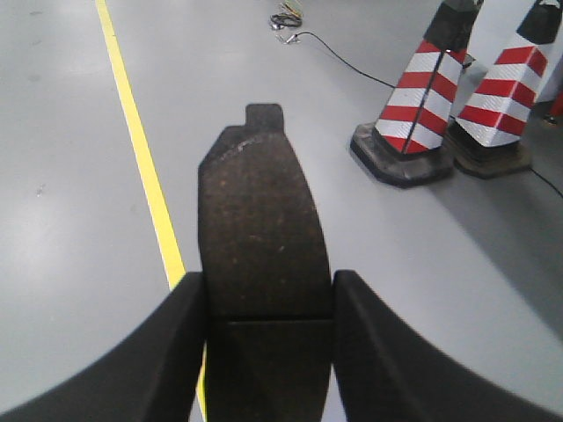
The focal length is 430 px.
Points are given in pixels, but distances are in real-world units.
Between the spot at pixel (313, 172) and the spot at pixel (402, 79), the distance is 48 centimetres.
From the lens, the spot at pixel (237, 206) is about 13 centimetres away.
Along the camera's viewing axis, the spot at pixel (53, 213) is 143 centimetres out.
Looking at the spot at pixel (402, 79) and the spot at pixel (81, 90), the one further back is the spot at pixel (81, 90).
